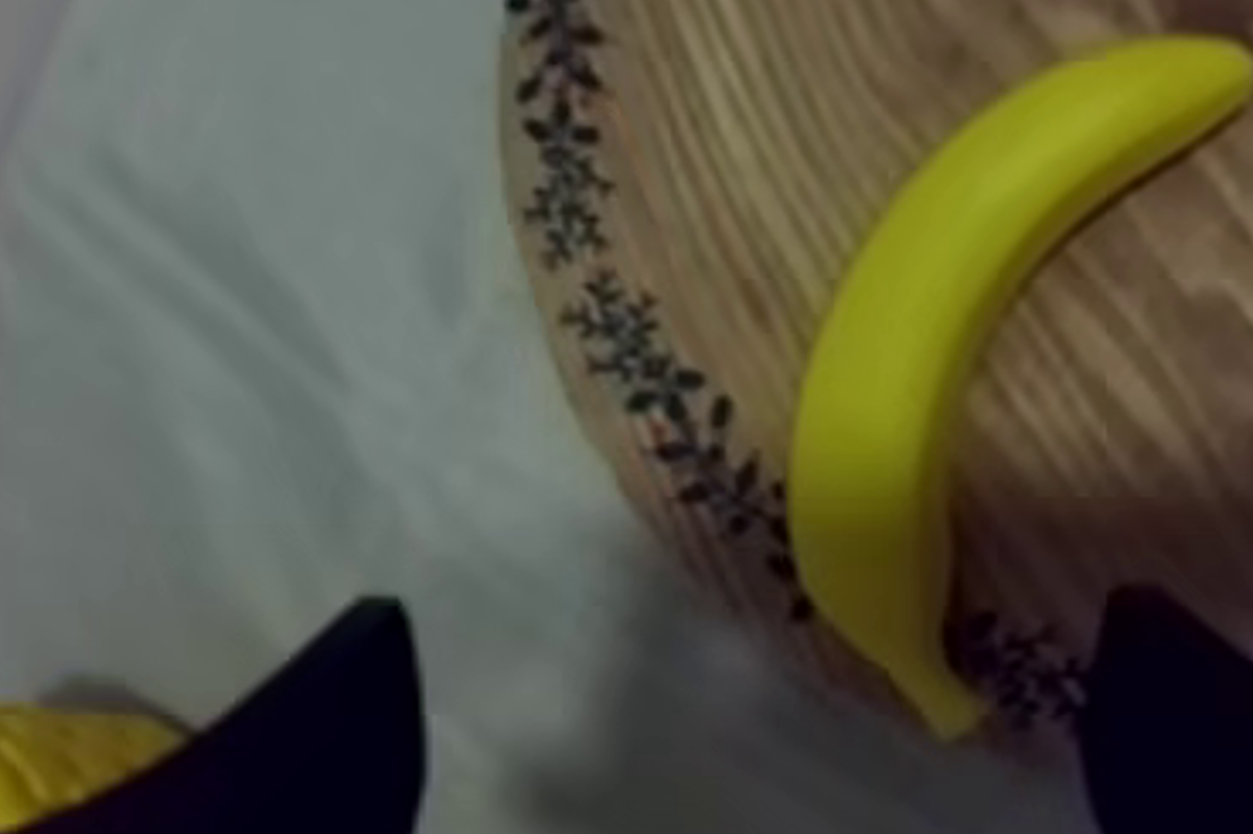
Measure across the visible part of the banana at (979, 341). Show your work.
True span ≈ 14.4 cm
Edge pixels: (847, 644), (1108, 48)
Apparent span = √((1108 - 847)² + (644 - 48)²) = 651 px
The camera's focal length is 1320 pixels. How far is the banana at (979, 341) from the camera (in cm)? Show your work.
Distance = focal length × true span / apparent span = 1320 × 14.4 / 651 = 29.2 cm
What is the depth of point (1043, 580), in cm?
29.1
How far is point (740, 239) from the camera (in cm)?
31.9
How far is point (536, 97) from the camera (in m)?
0.344
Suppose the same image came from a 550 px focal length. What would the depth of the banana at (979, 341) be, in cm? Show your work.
Distance = focal length × true span / apparent span = 550 × 14.4 / 651 = 12.2 cm
